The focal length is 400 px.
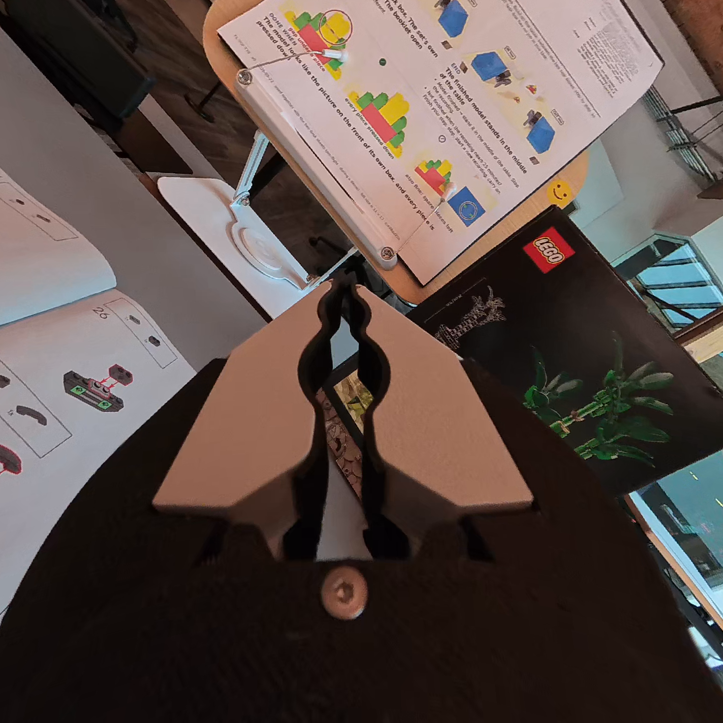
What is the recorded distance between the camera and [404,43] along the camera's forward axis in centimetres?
32.7

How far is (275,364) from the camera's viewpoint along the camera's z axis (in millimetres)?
94

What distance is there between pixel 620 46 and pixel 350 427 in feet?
1.486

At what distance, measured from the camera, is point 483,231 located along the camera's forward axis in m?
0.367

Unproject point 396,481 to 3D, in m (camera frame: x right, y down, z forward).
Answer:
(0.006, 0.020, 0.072)

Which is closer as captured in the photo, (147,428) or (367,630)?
(367,630)

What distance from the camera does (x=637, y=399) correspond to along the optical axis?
0.278 m

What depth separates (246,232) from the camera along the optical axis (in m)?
0.442

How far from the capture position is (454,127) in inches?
13.62

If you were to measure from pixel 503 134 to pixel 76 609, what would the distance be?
1.377ft

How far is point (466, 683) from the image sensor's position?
0.048 m

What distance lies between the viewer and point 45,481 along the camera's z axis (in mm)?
176

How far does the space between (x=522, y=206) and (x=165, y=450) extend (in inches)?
15.30

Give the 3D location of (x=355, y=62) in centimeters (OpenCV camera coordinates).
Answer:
(-0.5, -26.9, 32.6)

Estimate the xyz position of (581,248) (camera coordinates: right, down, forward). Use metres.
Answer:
(0.155, -0.082, 0.275)

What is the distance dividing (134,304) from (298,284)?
24.7cm

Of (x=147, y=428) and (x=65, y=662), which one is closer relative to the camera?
(x=65, y=662)

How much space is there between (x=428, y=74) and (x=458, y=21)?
0.054m

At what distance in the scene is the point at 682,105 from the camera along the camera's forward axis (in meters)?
3.508

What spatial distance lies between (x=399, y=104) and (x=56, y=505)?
1.233 ft

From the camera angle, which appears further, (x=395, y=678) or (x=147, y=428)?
(x=147, y=428)
